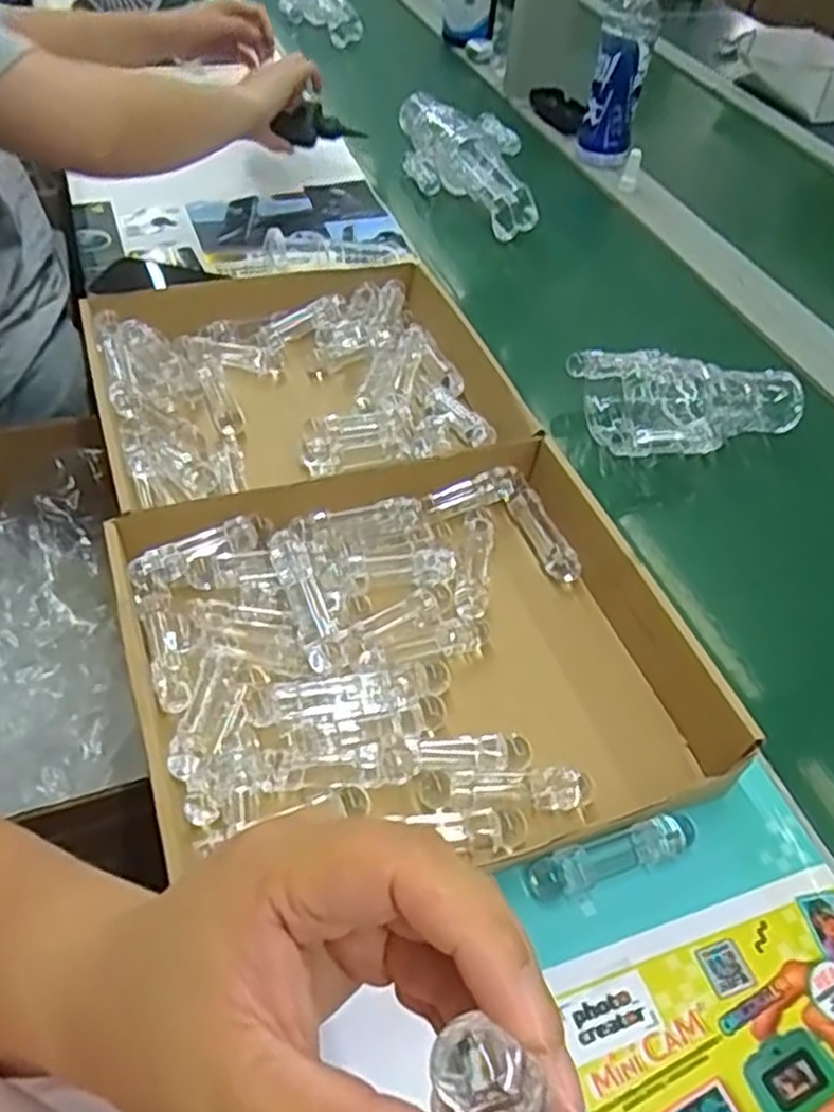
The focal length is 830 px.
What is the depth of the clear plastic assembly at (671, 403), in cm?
70.9
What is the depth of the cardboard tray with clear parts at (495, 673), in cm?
50.6
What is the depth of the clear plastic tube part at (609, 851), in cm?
44.6
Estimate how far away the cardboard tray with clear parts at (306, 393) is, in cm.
67.6
